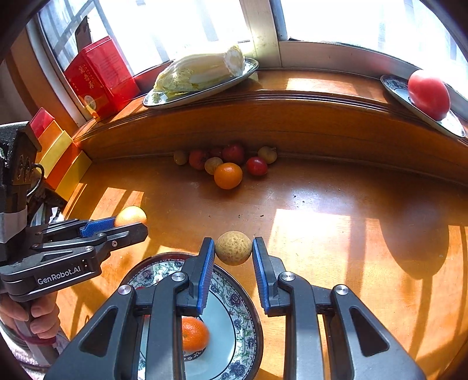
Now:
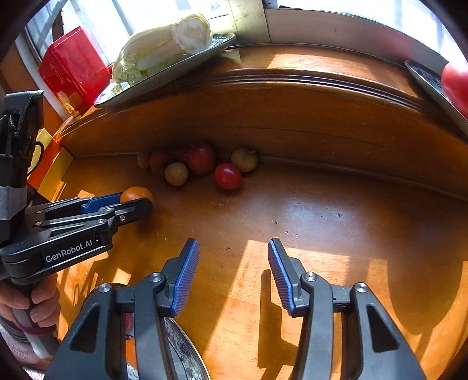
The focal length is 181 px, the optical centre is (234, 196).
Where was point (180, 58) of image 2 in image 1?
[227, 78]
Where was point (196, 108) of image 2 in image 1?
[233, 116]
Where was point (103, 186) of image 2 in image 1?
[134, 183]
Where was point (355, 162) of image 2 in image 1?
[347, 154]
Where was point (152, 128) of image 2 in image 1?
[191, 130]
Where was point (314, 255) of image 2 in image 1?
[325, 217]
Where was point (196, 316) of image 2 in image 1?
[240, 272]
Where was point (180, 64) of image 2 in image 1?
[229, 83]
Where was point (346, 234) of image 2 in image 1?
[345, 202]
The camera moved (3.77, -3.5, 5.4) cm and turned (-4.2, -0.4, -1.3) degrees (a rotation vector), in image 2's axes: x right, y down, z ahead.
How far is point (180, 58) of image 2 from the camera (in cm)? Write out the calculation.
In image 1: (227, 78)
Lens distortion: too large to triangulate
Depth ≈ 10.5 cm
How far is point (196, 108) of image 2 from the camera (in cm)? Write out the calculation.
In image 1: (233, 116)
Lens distortion: too large to triangulate
Depth ≈ 15.0 cm
